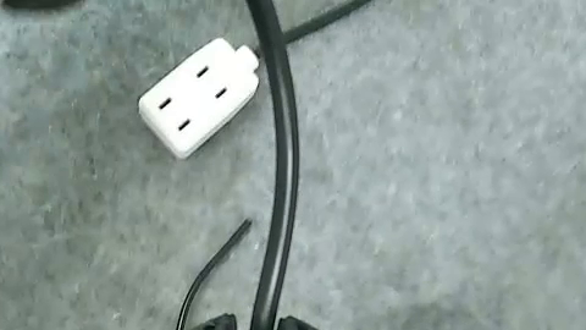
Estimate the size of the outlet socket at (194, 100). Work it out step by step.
Real size ≈ 6.0 cm
Opposite edges: (155, 134), (252, 51)
Size in pixels = √((252 − 155)² + (134 − 51)²) = 128 px
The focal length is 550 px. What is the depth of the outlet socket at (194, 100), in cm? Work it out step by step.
Distance from the camera = focal length × real size / size in pixels = 550 × 6.0 / 128 = 25.8 cm
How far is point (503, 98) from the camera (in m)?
0.293
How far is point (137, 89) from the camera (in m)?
0.264
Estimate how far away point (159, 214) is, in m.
0.266
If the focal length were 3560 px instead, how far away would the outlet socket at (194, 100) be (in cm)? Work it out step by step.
Distance from the camera = focal length × real size / size in pixels = 3560 × 6.0 / 128 = 166.9 cm
